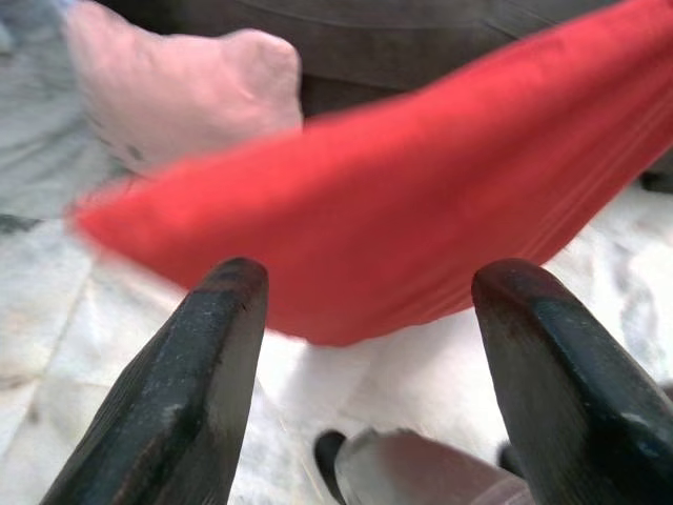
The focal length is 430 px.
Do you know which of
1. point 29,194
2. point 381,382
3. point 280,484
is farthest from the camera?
point 29,194

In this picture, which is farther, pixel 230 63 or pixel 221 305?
pixel 230 63

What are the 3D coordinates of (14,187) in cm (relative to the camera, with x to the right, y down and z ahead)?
(-67.3, -13.0, 87.7)

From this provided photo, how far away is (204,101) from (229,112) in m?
0.043

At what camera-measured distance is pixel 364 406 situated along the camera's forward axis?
2.357ft

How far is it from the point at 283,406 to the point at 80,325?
39.3 centimetres

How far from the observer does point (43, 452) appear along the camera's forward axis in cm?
66.6

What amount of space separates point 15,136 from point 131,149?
34.0 centimetres

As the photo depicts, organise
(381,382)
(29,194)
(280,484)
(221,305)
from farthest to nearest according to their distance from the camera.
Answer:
1. (29,194)
2. (381,382)
3. (280,484)
4. (221,305)

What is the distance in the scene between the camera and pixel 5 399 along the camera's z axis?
69.6 centimetres

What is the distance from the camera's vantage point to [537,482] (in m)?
0.072

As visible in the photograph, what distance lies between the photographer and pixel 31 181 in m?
0.884

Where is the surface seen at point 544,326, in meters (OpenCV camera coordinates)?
(0.033, 0.012, 0.068)

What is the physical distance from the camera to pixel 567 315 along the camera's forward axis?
69 millimetres

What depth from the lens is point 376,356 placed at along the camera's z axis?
29.79 inches

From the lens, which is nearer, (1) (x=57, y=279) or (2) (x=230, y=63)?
(2) (x=230, y=63)

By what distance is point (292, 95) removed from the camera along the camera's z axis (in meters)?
0.759

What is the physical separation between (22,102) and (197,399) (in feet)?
3.905

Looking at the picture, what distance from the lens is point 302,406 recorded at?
0.712 metres

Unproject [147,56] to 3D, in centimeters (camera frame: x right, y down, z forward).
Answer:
(-30.8, -31.2, 68.1)

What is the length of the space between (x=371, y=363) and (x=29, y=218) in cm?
73.5

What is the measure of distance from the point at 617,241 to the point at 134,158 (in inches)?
39.42
